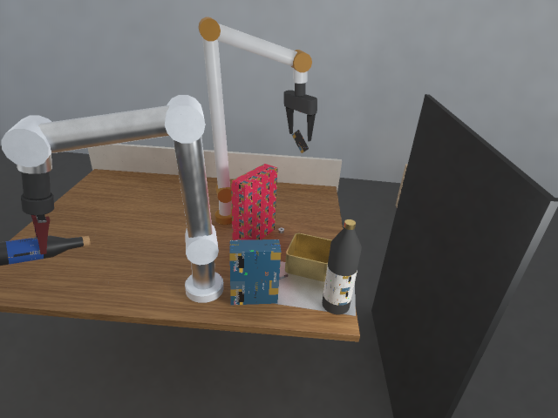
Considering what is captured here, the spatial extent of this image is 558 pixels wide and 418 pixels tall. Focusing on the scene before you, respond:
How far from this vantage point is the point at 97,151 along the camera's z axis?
6.159 ft

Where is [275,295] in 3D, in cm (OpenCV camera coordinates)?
(-0.9, 26.9, 114.7)

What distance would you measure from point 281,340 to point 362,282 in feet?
2.520

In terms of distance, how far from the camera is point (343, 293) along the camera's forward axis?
109.2 centimetres

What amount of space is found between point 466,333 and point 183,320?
859 mm

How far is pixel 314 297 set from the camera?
119.7cm

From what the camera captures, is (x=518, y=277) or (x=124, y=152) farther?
(x=124, y=152)

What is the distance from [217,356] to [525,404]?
1.585 meters

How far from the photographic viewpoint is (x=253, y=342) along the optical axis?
209.0 cm

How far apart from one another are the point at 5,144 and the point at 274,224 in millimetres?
929

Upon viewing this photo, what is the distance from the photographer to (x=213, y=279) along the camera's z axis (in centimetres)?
116.0

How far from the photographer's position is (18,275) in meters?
1.216

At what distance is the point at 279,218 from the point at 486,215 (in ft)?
2.634

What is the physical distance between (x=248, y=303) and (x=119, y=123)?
2.095 ft

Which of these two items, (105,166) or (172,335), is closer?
(105,166)

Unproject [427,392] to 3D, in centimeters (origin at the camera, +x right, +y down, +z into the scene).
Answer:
(55.9, 69.0, 138.8)

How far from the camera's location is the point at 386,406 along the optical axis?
1806 mm

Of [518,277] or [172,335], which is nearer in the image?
[518,277]

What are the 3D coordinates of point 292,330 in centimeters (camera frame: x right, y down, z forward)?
(4.0, 35.6, 108.0)

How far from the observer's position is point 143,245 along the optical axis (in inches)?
54.77

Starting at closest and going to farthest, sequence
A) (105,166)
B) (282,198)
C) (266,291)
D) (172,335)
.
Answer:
(266,291)
(282,198)
(105,166)
(172,335)

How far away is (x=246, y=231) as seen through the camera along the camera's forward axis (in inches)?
53.00

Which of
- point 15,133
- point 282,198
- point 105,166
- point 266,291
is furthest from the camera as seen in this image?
point 105,166
